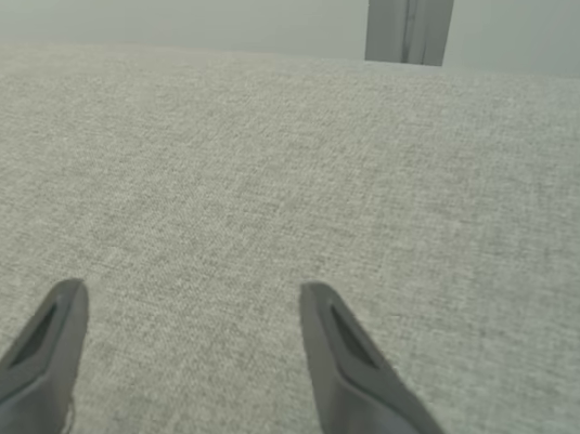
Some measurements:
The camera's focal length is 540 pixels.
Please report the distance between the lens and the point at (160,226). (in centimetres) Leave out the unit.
15.9
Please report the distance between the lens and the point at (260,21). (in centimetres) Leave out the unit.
58.1
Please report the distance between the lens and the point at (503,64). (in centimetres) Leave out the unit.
54.1
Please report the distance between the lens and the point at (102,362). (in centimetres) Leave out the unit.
11.9
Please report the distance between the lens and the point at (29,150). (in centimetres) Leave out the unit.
20.1
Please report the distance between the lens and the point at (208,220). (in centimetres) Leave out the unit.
16.2
